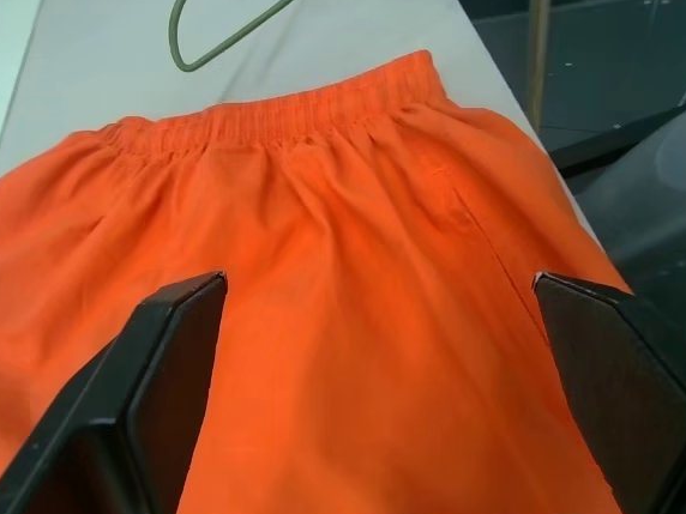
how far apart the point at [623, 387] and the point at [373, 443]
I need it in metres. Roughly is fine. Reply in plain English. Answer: 0.12 m
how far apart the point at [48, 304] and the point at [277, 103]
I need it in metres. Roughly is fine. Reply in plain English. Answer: 0.17 m
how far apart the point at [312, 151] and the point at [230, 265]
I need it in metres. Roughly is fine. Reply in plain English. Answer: 0.07 m
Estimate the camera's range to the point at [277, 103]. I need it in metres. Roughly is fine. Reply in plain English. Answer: That's 0.28 m.
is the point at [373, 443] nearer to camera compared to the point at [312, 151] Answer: yes
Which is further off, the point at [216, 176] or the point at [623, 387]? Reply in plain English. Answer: The point at [216, 176] is farther.
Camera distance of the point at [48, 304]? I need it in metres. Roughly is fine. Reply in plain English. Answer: Roughly 0.26 m.
